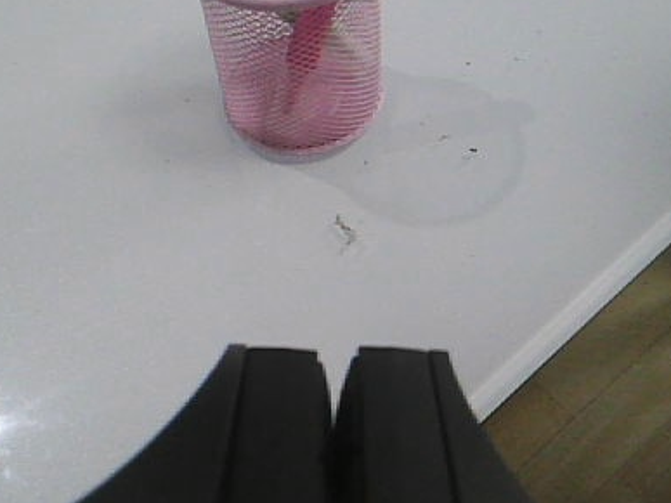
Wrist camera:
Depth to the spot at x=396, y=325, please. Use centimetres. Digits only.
35.7
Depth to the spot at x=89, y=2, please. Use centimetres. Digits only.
48.1
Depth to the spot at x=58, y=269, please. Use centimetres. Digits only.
38.4
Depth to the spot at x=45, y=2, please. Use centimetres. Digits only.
48.3
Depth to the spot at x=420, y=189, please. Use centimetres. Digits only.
39.3
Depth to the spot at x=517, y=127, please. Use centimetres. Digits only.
40.9
